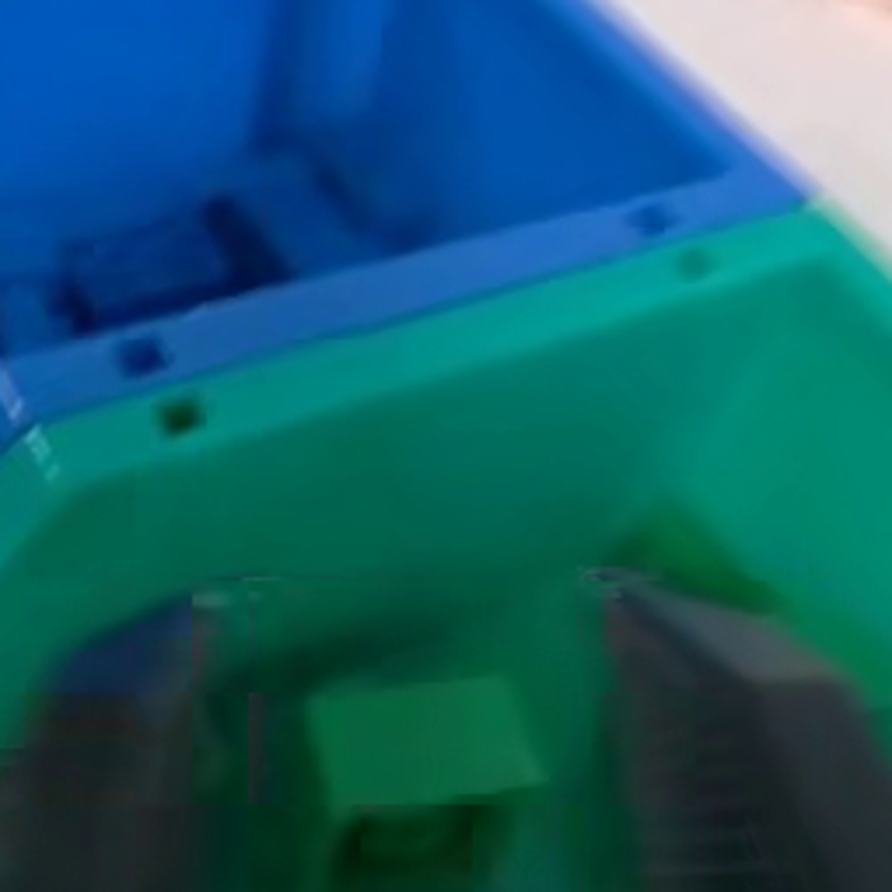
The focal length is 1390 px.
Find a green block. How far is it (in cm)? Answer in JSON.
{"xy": [425, 767], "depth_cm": 19.5}
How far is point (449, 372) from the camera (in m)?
0.18
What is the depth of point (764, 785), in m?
0.07
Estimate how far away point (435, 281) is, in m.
0.19
